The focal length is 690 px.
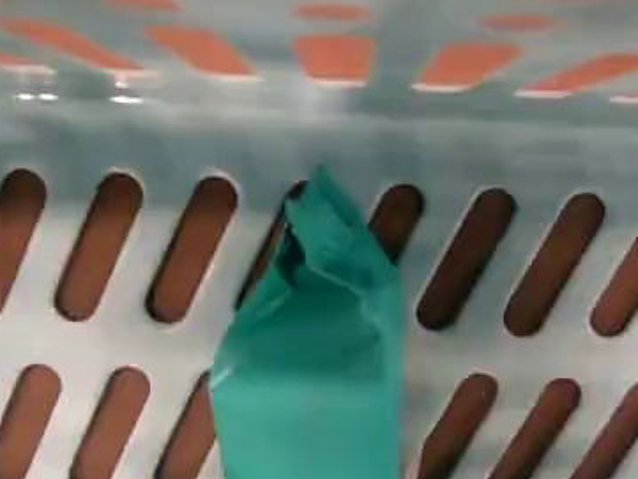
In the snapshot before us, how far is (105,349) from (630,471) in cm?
14.1

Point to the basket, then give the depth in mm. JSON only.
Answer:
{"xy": [600, 416], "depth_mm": 170}

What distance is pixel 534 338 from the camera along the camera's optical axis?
167 mm

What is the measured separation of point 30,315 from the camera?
17.0cm

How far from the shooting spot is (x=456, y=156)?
0.525ft

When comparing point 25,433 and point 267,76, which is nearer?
point 267,76

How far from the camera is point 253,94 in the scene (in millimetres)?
158

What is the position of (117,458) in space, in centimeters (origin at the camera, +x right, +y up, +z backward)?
(-5.2, -5.7, -17.7)

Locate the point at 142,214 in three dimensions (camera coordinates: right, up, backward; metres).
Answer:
(-0.041, 0.005, -0.165)

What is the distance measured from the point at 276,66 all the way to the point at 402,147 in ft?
0.12

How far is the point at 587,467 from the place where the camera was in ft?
0.57

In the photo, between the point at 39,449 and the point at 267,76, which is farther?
the point at 39,449

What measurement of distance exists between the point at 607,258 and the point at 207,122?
0.10 metres

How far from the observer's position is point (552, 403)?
0.559 feet

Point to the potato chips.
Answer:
[313, 396]

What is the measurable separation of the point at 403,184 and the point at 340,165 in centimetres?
1.6

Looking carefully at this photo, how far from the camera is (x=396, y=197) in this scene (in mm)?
163

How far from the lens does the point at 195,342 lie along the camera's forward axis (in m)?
0.17
